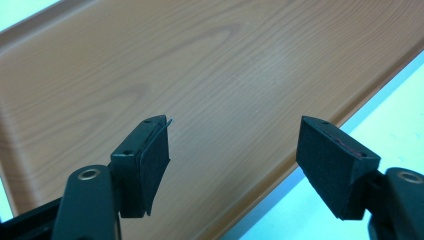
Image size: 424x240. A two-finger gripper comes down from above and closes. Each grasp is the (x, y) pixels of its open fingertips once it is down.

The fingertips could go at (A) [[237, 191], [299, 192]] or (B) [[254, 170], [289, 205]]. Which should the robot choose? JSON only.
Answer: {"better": "B", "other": "slips"}

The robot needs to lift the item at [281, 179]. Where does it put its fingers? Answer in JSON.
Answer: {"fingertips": [[251, 177], [281, 210]]}

